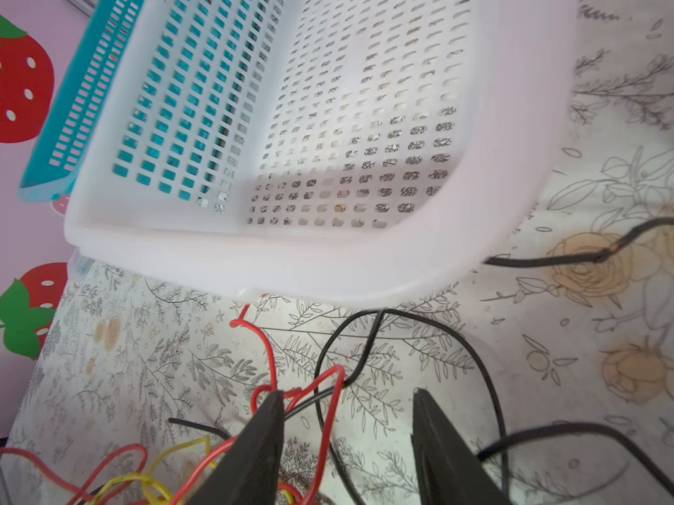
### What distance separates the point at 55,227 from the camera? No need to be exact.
54 cm

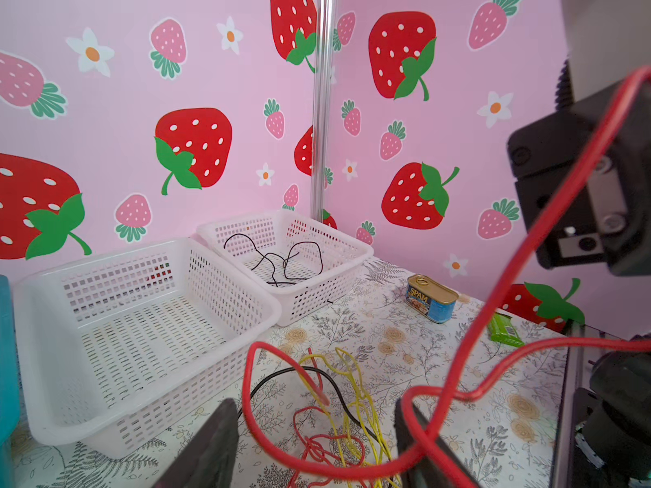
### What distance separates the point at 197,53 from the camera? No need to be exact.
59 cm

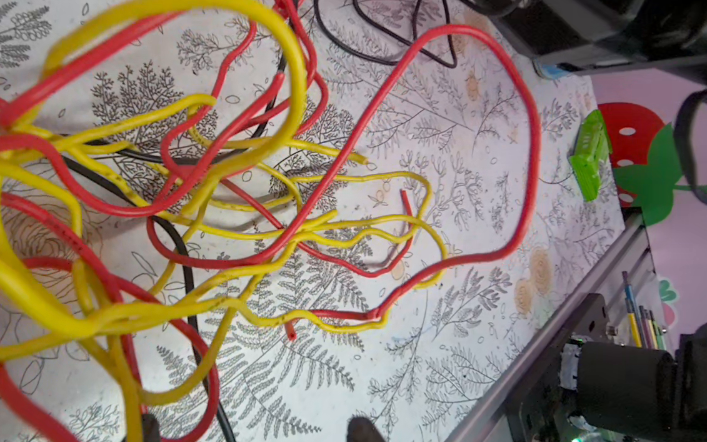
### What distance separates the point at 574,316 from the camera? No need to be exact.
45 cm

